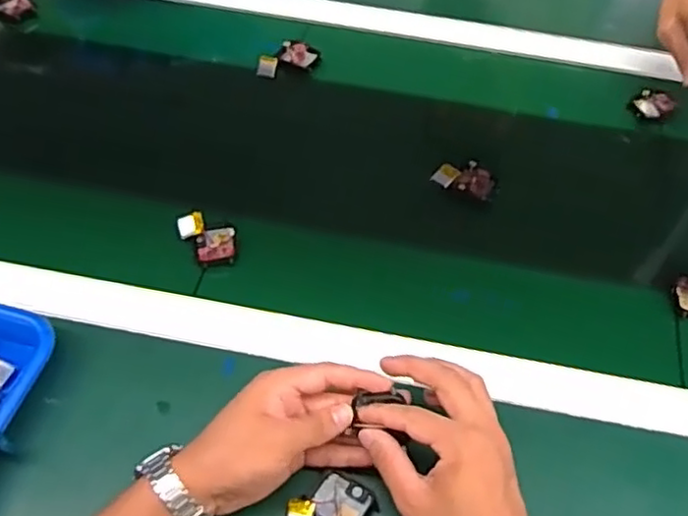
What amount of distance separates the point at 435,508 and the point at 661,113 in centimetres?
50.1

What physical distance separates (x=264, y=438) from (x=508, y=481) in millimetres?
153

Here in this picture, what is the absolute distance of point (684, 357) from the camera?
1.703 feet

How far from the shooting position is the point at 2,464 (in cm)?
45.5

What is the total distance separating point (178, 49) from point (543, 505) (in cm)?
75.3

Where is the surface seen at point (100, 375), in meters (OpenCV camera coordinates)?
(-0.184, 0.091, 0.502)

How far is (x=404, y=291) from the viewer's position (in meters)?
0.639

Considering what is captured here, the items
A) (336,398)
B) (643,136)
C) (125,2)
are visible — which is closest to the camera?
(336,398)

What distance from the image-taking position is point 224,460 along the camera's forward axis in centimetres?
39.7

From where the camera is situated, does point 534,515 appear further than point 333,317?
No

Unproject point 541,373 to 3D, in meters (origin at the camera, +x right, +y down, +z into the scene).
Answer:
(0.168, 0.099, 0.542)

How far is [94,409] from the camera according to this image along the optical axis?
48.8 cm

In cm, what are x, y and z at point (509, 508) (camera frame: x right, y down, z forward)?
(9.9, 14.9, 37.3)

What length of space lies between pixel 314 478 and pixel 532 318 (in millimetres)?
272

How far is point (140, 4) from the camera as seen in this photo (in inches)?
34.92

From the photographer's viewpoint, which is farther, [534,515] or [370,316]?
[370,316]

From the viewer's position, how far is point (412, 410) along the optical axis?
0.401 metres

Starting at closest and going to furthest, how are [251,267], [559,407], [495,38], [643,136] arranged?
[559,407], [251,267], [643,136], [495,38]

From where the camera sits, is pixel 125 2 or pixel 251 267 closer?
pixel 251 267

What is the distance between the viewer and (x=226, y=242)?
573 millimetres

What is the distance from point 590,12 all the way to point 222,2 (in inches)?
24.15

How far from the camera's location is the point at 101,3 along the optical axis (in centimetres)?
86.5

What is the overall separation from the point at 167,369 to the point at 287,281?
0.161m
